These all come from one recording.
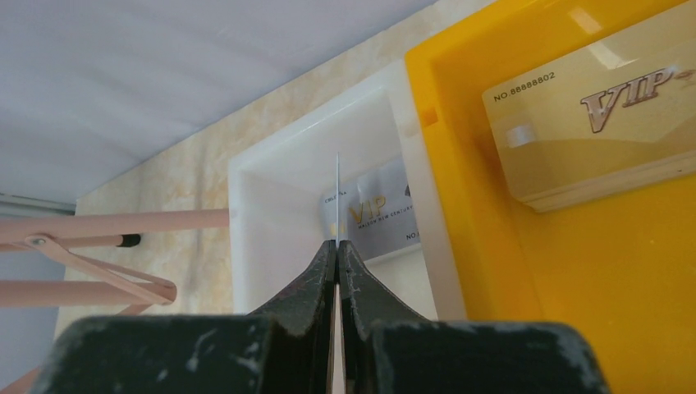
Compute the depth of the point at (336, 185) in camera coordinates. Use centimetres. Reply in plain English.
Around 23.7 centimeters.
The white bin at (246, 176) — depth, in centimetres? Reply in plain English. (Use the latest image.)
Estimated at 20.6 centimeters.
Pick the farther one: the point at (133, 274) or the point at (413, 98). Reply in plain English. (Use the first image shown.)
It would be the point at (133, 274).
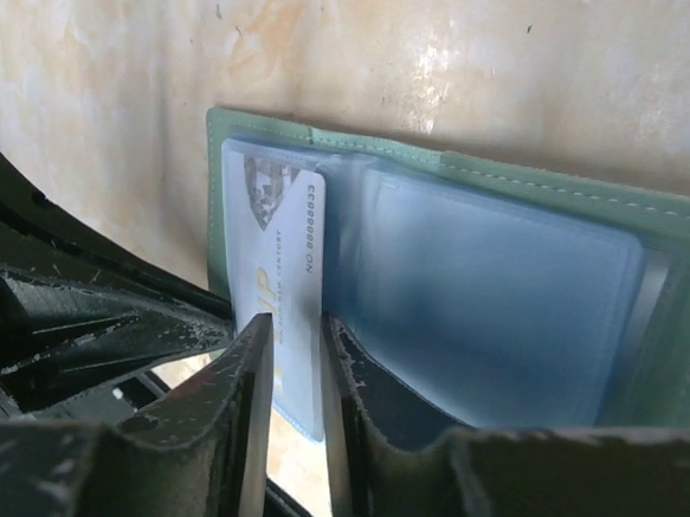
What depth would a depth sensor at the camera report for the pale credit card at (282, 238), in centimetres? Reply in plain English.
Looks like 15.8 centimeters.
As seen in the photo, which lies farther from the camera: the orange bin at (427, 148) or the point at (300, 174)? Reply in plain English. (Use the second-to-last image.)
The point at (300, 174) is the farther one.
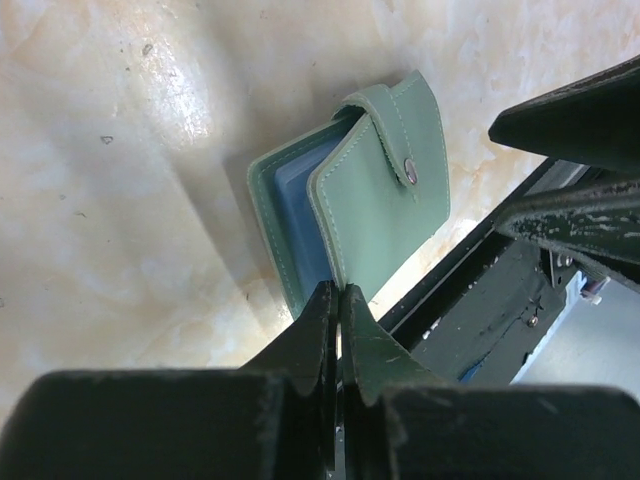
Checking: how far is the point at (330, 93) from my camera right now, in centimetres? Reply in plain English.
I'd say 17.0 centimeters.
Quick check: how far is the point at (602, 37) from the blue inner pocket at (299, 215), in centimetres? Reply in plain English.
Close to 30.5 centimeters.
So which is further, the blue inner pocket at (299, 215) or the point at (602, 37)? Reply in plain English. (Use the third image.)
The point at (602, 37), I'd say.
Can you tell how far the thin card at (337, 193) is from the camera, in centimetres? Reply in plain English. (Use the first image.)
Estimated at 23.7 centimeters.
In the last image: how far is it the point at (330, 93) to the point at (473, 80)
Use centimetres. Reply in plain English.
My estimate is 9.7 centimeters.
